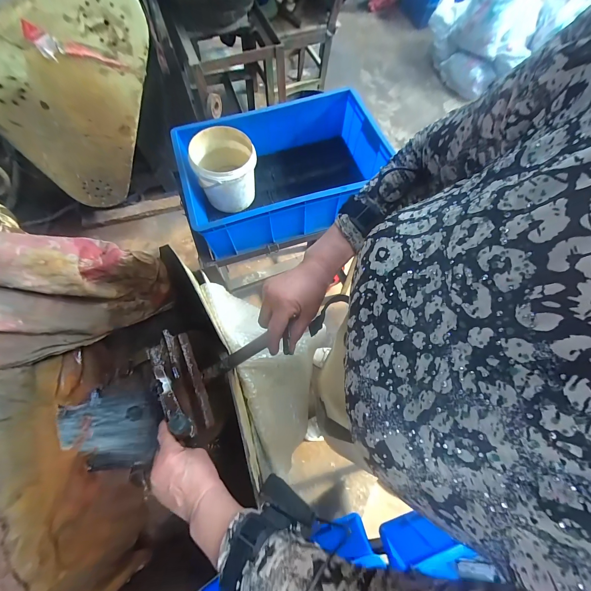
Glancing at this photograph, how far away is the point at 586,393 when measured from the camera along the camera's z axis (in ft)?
0.38

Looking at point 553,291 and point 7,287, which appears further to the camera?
point 7,287

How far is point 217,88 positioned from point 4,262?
188.1cm

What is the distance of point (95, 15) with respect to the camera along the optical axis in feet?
2.54

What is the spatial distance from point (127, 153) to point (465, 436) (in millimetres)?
1473

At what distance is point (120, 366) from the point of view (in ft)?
1.83

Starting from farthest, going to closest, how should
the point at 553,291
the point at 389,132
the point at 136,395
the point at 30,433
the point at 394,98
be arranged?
the point at 394,98 > the point at 389,132 > the point at 136,395 > the point at 30,433 > the point at 553,291

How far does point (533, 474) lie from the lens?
0.13m

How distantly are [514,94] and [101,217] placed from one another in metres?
1.75

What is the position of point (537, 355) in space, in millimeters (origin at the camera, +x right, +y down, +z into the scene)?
(121, 30, 134)

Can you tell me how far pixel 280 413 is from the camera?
21.96 inches

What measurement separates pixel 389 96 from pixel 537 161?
8.602ft

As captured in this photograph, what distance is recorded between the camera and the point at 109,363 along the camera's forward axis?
544mm

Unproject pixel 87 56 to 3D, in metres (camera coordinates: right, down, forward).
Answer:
(-0.647, -0.744, 0.833)

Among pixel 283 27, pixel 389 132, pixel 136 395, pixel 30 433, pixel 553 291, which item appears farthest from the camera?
pixel 389 132

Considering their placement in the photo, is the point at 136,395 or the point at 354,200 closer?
the point at 354,200

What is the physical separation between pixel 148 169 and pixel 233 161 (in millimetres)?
909

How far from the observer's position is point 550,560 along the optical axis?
4.72 inches

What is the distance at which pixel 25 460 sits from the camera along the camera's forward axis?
1.019 feet

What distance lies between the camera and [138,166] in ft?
4.49

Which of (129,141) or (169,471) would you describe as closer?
(169,471)

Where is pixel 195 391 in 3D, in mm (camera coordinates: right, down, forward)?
(-152, 146, 407)
